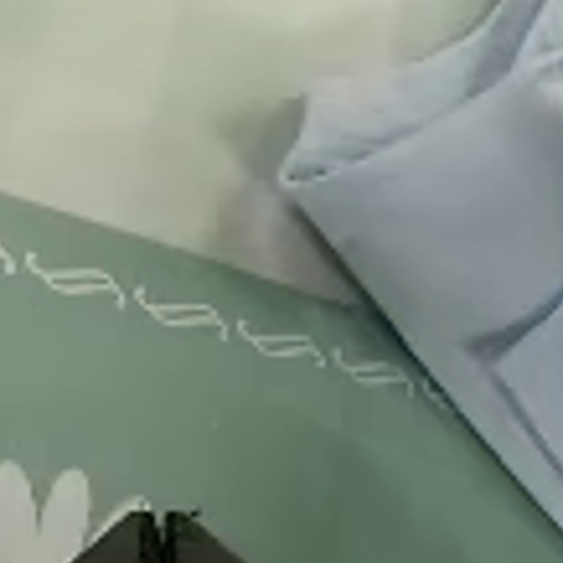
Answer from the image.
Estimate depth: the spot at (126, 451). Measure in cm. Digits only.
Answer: 34.7
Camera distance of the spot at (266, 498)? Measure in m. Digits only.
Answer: 0.368
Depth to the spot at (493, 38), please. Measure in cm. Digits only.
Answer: 43.8
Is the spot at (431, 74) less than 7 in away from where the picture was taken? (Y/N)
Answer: N
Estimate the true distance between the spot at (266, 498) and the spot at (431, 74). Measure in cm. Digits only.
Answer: 15.4
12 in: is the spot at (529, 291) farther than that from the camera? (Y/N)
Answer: Y
